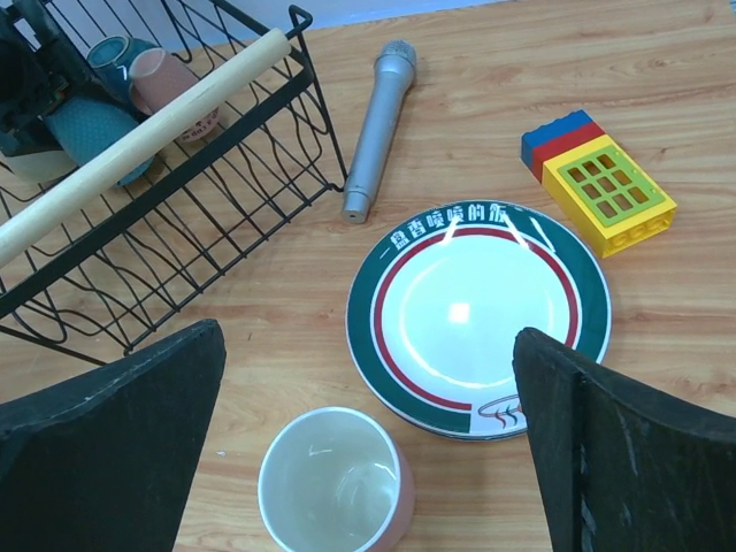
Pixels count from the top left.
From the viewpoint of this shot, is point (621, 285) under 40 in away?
Yes
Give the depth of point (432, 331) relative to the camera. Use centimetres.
About 39.7 cm from the camera.
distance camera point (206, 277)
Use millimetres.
The depth is 501 mm.
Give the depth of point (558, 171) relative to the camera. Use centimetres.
Around 42.6 cm.
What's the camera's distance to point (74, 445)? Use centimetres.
The camera is 8.1 cm from point (74, 445).
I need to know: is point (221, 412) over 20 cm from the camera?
Yes
